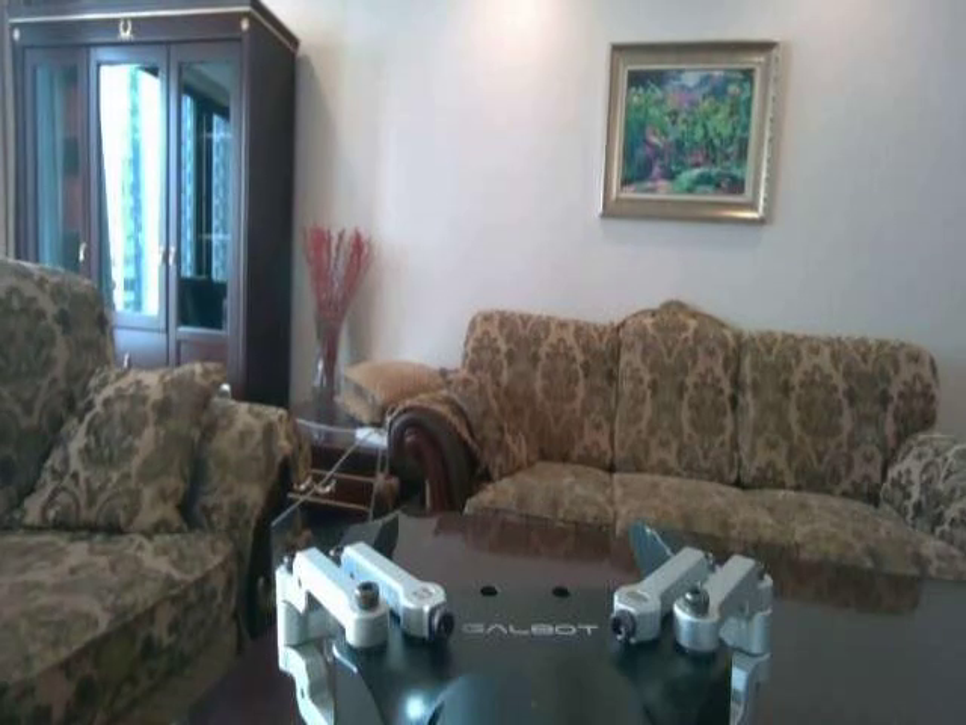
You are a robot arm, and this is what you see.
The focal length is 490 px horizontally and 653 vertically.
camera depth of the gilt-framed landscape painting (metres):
2.46
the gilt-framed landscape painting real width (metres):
0.79
